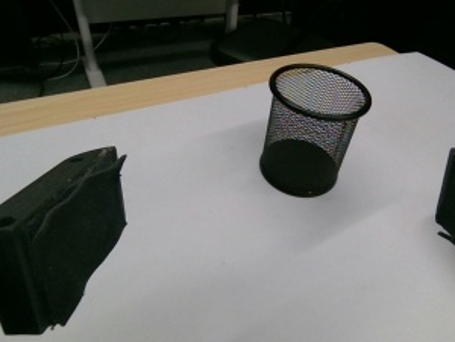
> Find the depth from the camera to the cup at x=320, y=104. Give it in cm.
33.7cm
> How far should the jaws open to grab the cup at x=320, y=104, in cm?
7.3cm
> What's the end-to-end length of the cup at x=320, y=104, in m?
0.127m
